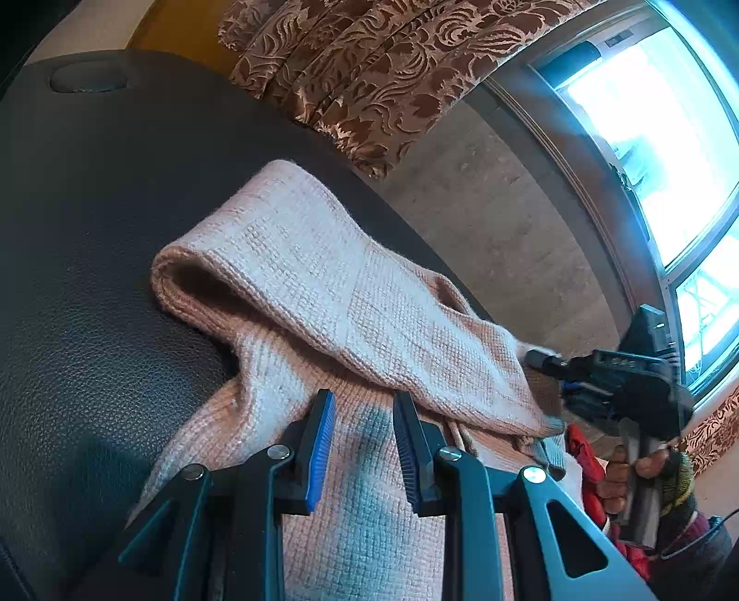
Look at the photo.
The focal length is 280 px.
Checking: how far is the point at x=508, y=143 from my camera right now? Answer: 20.3 inches
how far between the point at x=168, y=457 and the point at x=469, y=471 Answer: 3.8 inches
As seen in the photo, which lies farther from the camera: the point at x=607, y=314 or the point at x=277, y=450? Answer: The point at x=607, y=314
